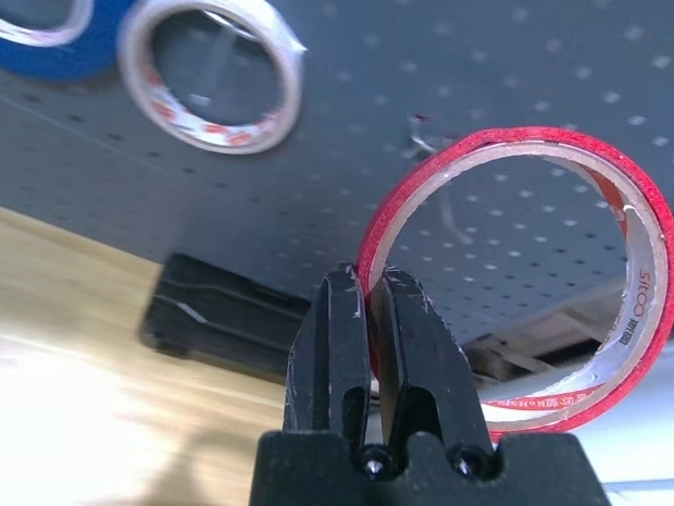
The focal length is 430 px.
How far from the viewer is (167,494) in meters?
0.324

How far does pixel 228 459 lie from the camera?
36.2 centimetres

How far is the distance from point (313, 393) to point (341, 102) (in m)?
0.199

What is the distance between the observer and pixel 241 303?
40.2cm

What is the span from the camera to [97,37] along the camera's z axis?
0.212 metres

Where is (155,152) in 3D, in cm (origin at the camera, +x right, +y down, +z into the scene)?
(-12.1, -6.7, 28.5)

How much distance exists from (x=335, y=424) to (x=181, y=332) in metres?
0.314

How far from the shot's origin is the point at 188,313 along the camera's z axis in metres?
0.369

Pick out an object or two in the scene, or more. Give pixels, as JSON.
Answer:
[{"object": "red tape ring", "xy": [522, 272]}]

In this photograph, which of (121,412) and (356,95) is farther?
(121,412)

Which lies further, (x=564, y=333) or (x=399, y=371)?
(x=564, y=333)

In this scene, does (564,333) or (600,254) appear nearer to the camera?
(600,254)

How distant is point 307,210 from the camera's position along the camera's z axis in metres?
0.322

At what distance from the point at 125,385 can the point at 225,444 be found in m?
0.097

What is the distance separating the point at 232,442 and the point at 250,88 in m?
0.291

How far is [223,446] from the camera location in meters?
0.365

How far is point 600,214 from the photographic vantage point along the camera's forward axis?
30.4cm

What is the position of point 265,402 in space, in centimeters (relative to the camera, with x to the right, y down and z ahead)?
(-6.8, 14.2, 40.7)
